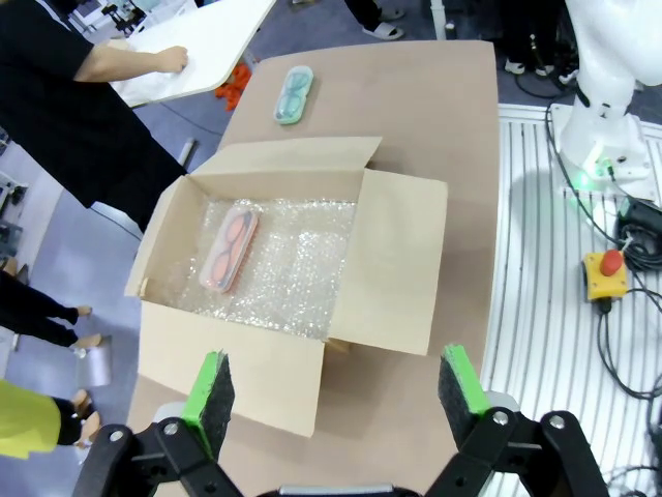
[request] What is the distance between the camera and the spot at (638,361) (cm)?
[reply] 49.4 cm
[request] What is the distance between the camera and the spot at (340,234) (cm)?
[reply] 61.2 cm
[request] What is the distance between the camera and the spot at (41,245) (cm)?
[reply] 263.7 cm
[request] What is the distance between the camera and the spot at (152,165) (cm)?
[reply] 106.4 cm
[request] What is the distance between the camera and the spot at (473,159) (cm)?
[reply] 59.7 cm
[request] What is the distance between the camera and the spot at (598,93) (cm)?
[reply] 48.7 cm
